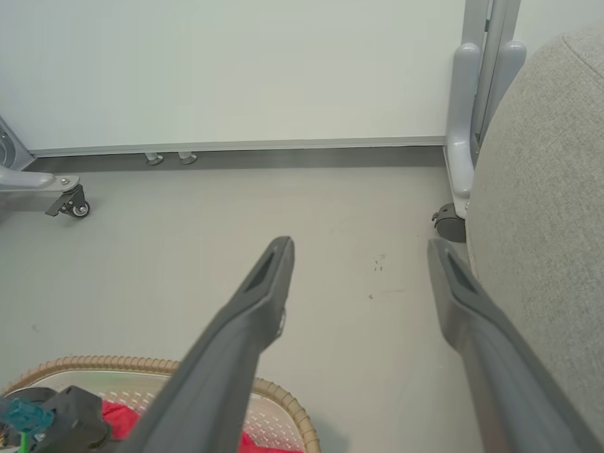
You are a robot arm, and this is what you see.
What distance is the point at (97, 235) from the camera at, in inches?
27.3 in
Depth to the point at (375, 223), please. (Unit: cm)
56.7 cm
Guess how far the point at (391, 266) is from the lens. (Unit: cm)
49.6 cm
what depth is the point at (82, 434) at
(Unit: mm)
221 mm
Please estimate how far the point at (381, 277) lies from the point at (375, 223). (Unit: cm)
11.2 cm
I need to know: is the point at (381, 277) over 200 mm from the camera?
Yes
